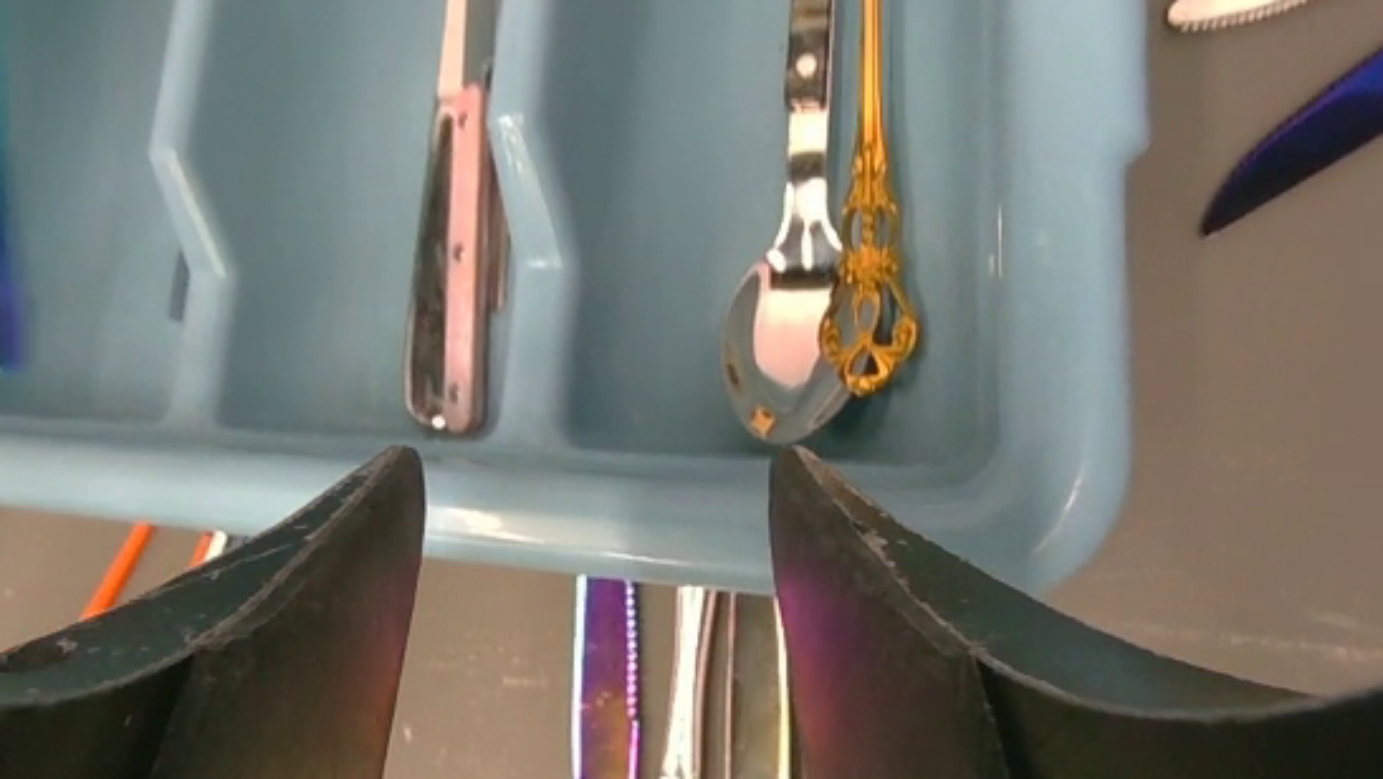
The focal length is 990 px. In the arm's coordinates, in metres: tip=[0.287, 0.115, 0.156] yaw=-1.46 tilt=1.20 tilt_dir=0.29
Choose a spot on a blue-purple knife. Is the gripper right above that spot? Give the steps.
Blue-purple knife: pixel (1315, 122)
Where the gripper would land: (709, 503)
Error right in the picture ≈ 0.133 m
Error up in the picture ≈ 0.097 m
Picture right, in the arm's axes = (cos(yaw), sin(yaw)) = (cos(-1.46), sin(-1.46)) = (0.111, -0.994)
Picture up, in the arm's axes = (-sin(yaw), cos(yaw)) = (0.994, 0.111)
Move = error right × picture right + error up × picture up = 0.133 × (0.111, -0.994) + 0.097 × (0.994, 0.111) = (0.111, -0.121) m
Goal = tip + move = (0.287, 0.115) + (0.111, -0.121) = (0.398, -0.006) m
Length of the move = √(0.111² + (-0.121)²) = 0.164 m
Lined up (within 0.02 m)? 0.164 ≥ 0.02, so no
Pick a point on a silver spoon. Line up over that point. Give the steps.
Silver spoon: pixel (785, 350)
Where the gripper would land: (709, 503)
Error right in the picture ≈ 0.000 m
Error up in the picture ≈ 0.047 m
Picture right, in the arm's axes = (cos(yaw), sin(yaw)) = (cos(-1.46), sin(-1.46)) = (0.111, -0.994)
Picture up, in the arm's axes = (-sin(yaw), cos(yaw)) = (0.994, 0.111)
Move = error right × picture right + error up × picture up = 0.000 × (0.111, -0.994) + 0.047 × (0.994, 0.111) = (0.047, 0.005) m
Goal = tip + move = (0.287, 0.115) + (0.047, 0.005) = (0.334, 0.120) m
Length of the move = √(0.047² + 0.005²) = 0.047 m
Already lined up (within 0.02 m)? 0.047 ≥ 0.02, so no
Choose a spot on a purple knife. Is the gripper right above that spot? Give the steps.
Purple knife: pixel (608, 679)
Where the gripper would land: (709, 503)
Error right in the picture ≈ -0.064 m
Error up in the picture ≈ -0.038 m
Picture right, in the arm's axes = (cos(yaw), sin(yaw)) = (cos(-1.46), sin(-1.46)) = (0.111, -0.994)
Picture up, in the arm's axes = (-sin(yaw), cos(yaw)) = (0.994, 0.111)
Move = error right × picture right + error up × picture up = -0.064 × (0.111, -0.994) + (-0.038) × (0.994, 0.111) = (-0.045, 0.059) m
Goal = tip + move = (0.287, 0.115) + (-0.045, 0.059) = (0.242, 0.174) m
Length of the move = √((-0.045)² + 0.059²) = 0.074 m
Lined up (within 0.02 m)? 0.074 ≥ 0.02, so no
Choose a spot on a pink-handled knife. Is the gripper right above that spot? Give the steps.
Pink-handled knife: pixel (456, 223)
Where the gripper would land: (709, 503)
Error right in the picture ≈ -0.109 m
Error up in the picture ≈ 0.105 m
Picture right, in the arm's axes = (cos(yaw), sin(yaw)) = (cos(-1.46), sin(-1.46)) = (0.111, -0.994)
Picture up, in the arm's axes = (-sin(yaw), cos(yaw)) = (0.994, 0.111)
Move = error right × picture right + error up × picture up = -0.109 × (0.111, -0.994) + 0.105 × (0.994, 0.111) = (0.092, 0.120) m
Goal = tip + move = (0.287, 0.115) + (0.092, 0.120) = (0.379, 0.235) m
Length of the move = √(0.092² + 0.120²) = 0.151 m
Lined up (within 0.02 m)? 0.151 ≥ 0.02, so no
